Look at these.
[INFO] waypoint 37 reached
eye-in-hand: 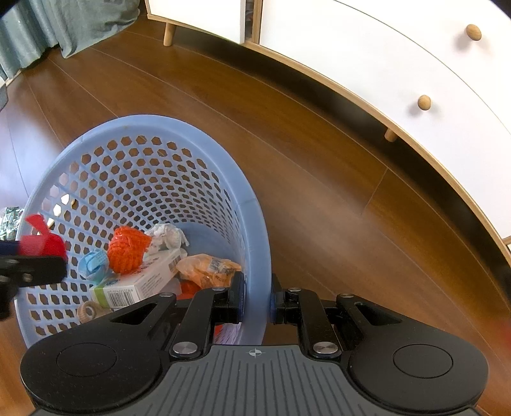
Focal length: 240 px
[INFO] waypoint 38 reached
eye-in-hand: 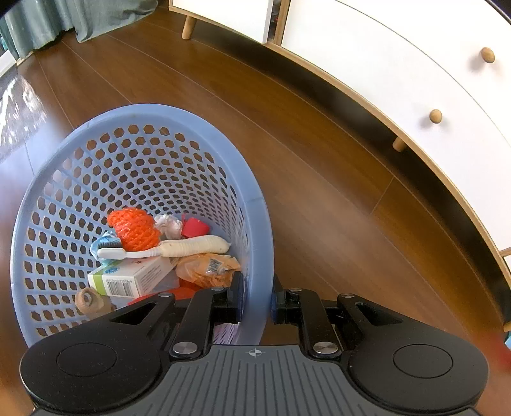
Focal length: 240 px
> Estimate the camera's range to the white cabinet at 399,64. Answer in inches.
I'd estimate 9.1 inches.
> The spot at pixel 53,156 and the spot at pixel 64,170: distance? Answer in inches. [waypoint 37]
It comes to 16.2 inches.
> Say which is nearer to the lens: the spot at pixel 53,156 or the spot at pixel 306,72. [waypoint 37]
I'd say the spot at pixel 306,72.
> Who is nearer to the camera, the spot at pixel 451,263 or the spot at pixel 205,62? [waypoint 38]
The spot at pixel 451,263, by the look of it.
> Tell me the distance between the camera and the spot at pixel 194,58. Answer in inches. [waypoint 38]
20.0 inches, roughly.
